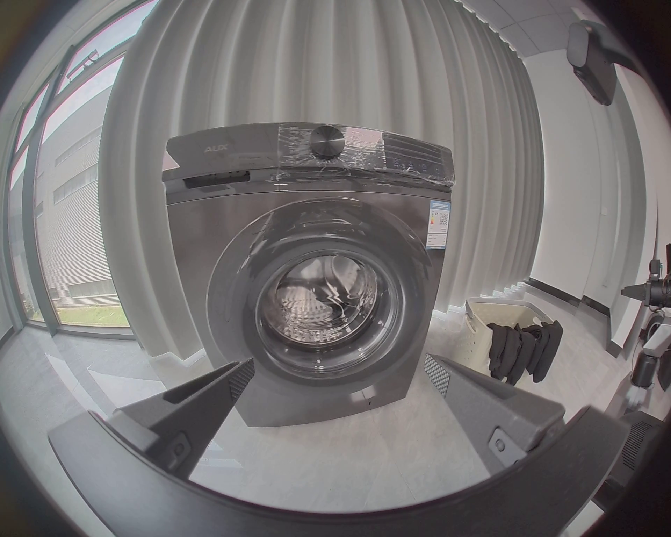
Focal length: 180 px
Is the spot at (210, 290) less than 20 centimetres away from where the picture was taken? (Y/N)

N

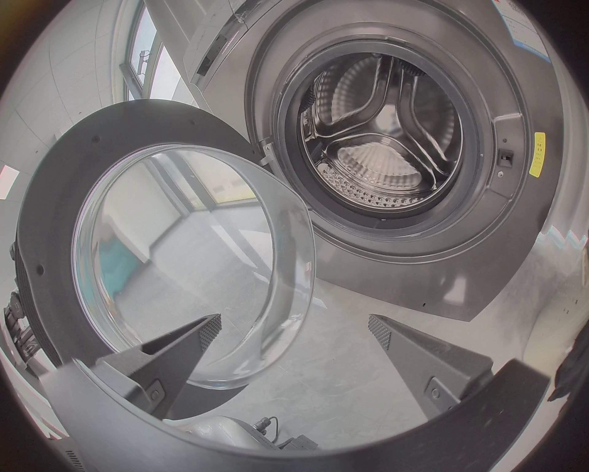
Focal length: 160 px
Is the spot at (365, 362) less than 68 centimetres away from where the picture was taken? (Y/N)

Y

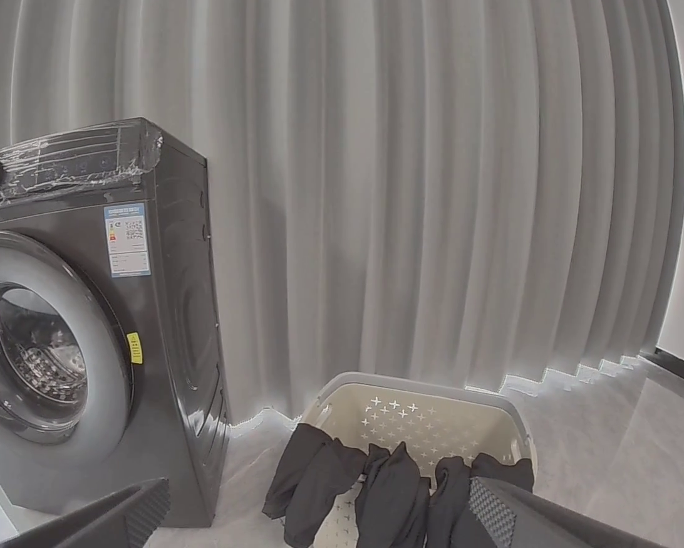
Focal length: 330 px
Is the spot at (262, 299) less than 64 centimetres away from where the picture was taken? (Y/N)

N

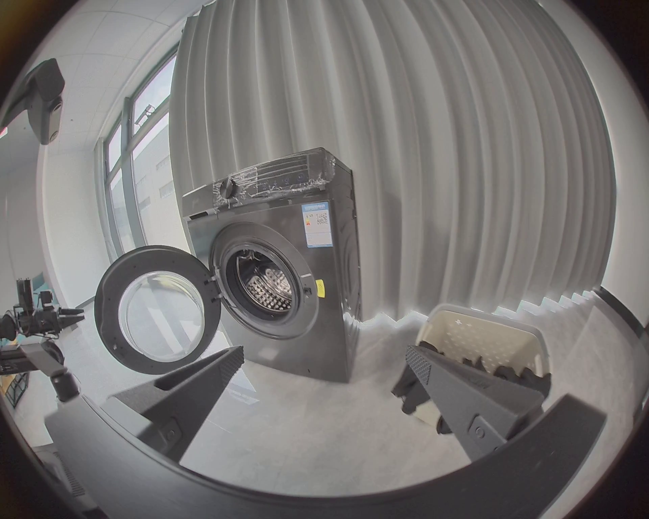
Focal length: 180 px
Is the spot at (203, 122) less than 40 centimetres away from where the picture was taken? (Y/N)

N

